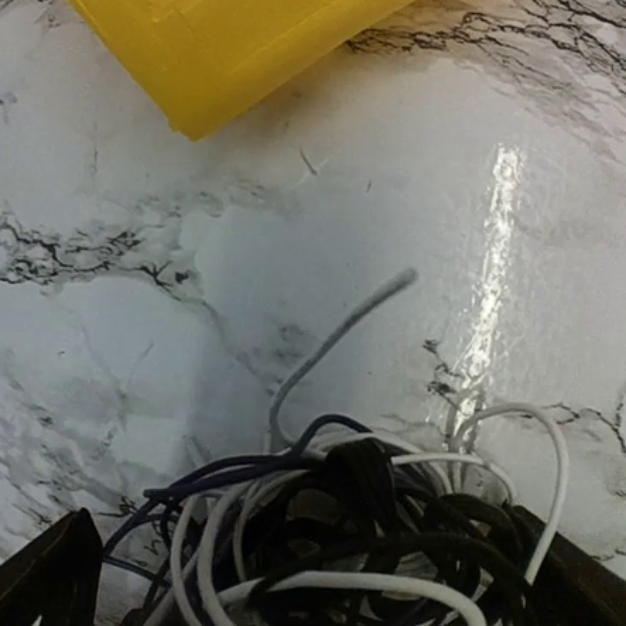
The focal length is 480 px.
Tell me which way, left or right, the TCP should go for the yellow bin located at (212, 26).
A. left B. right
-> A.
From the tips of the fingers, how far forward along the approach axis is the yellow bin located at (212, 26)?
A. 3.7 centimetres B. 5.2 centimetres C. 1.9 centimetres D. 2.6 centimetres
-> A.
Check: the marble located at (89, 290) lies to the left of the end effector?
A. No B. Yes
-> B.
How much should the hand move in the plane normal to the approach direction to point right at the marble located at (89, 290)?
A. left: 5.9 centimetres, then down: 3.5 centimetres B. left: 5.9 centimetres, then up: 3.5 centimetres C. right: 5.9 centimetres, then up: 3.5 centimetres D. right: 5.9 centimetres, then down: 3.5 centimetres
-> B.
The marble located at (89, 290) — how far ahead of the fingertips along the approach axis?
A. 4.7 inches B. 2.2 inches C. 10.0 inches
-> B.
